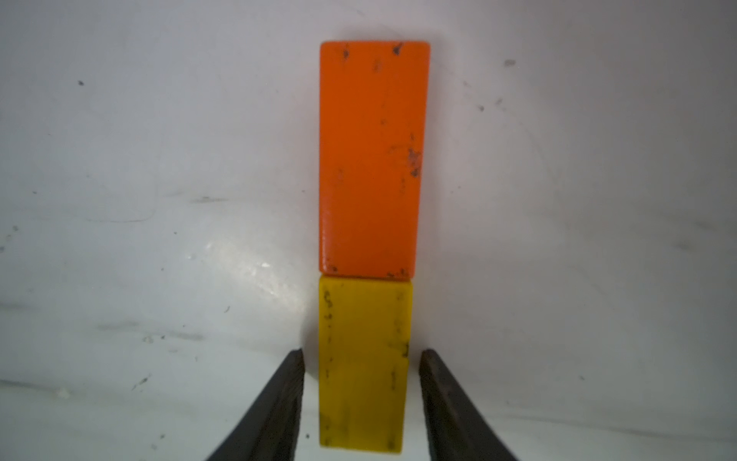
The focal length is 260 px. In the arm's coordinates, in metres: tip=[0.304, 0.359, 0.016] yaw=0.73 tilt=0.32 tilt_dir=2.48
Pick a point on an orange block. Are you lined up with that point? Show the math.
Orange block: pixel (372, 74)
Going straight down, the gripper lands at: (361, 368)
Error right in the picture ≈ 0.004 m
Error up in the picture ≈ 0.089 m
Picture right, in the arm's axes = (cos(yaw), sin(yaw)) = (cos(0.73), sin(0.73)) = (0.745, 0.667)
Picture up, in the arm's axes = (-sin(yaw), cos(yaw)) = (-0.667, 0.745)
Move = error right × picture right + error up × picture up = 0.004 × (0.745, 0.667) + 0.089 × (-0.667, 0.745) = (-0.056, 0.069) m
Target = tip + move = (0.304, 0.359) + (-0.056, 0.069) = (0.248, 0.428) m
Distance to move = √((-0.056)² + 0.069²) = 0.089 m
Lined up (within 0.02 m)? 0.089 ≥ 0.02, so no
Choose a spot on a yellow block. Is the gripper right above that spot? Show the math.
Yellow block: pixel (364, 308)
Going straight down, the gripper lands at: (361, 368)
Error right in the picture ≈ 0.002 m
Error up in the picture ≈ 0.029 m
Picture right, in the arm's axes = (cos(yaw), sin(yaw)) = (cos(0.73), sin(0.73)) = (0.745, 0.667)
Picture up, in the arm's axes = (-sin(yaw), cos(yaw)) = (-0.667, 0.745)
Move = error right × picture right + error up × picture up = 0.002 × (0.745, 0.667) + 0.029 × (-0.667, 0.745) = (-0.018, 0.023) m
Target = tip + move = (0.304, 0.359) + (-0.018, 0.023) = (0.286, 0.382) m
Distance to move = √((-0.018)² + 0.023²) = 0.029 m
Lined up (within 0.02 m)? 0.029 ≥ 0.02, so no
